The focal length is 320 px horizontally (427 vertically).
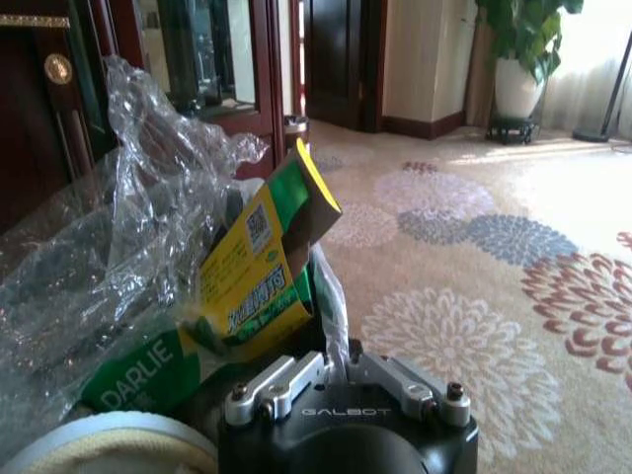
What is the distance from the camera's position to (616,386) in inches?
27.11

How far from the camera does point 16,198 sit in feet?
2.109

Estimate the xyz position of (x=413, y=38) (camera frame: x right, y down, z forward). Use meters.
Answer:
(0.686, -1.112, 2.302)

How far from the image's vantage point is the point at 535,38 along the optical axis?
6.374ft

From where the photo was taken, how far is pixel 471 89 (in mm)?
2643

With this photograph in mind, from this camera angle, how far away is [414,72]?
235.5 cm

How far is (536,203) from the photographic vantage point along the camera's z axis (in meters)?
1.436

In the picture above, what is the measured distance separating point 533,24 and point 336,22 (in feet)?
4.451

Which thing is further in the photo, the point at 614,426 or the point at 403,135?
the point at 403,135

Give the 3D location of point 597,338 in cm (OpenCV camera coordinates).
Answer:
(70.3, 17.9, 79.8)

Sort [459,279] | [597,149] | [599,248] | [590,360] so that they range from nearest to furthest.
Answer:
[590,360] < [459,279] < [599,248] < [597,149]

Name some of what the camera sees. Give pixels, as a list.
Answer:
- green-and-yellow wrapper (260, 281)

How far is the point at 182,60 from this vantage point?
1.015 meters

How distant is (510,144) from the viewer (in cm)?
222.4

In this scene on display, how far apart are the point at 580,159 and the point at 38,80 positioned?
2.494m

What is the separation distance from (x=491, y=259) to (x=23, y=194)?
127.7 centimetres

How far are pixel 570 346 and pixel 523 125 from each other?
1818 millimetres
